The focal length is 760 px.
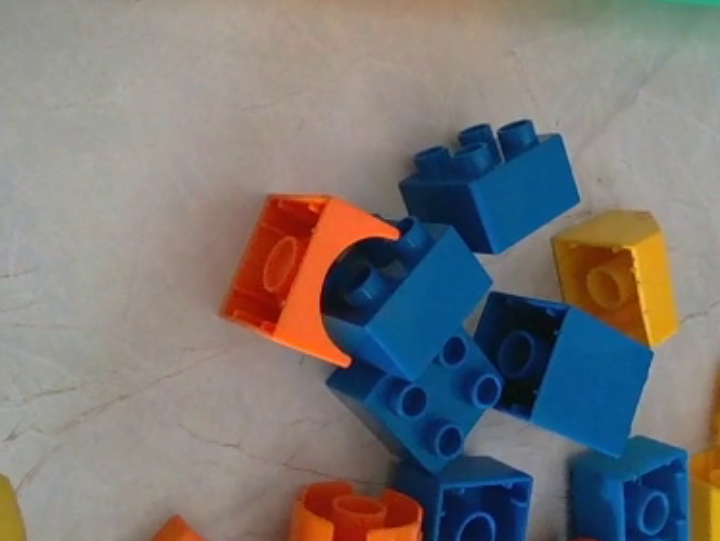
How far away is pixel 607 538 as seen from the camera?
22.9 cm

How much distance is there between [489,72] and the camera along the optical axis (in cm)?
21.2

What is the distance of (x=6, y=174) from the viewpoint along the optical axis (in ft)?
0.499

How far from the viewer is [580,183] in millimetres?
235

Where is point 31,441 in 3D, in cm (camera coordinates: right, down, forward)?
(-6.8, 3.5, 16.0)

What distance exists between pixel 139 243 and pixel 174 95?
0.034 meters

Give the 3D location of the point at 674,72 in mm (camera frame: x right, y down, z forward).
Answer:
(109, -69, 253)

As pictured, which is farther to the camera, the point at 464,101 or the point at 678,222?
the point at 678,222

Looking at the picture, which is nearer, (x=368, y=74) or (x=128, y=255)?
(x=128, y=255)

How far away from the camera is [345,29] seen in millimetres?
187

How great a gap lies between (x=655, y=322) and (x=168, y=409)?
0.133m

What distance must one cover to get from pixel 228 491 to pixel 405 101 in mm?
108

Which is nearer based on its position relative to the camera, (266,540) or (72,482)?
(72,482)

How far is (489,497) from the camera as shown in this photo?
0.202m

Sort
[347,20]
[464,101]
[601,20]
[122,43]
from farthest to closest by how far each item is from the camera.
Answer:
[601,20], [464,101], [347,20], [122,43]

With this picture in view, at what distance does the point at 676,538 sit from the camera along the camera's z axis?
0.794ft

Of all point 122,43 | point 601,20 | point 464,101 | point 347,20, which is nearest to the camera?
point 122,43

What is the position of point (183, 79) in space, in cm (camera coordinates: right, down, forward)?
(-3.9, -4.3, 16.8)

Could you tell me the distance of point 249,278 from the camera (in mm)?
178

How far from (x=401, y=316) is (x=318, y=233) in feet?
0.091

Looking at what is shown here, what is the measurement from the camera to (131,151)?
0.539 ft

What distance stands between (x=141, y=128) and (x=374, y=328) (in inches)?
2.62

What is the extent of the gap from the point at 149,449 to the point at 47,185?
0.204 ft
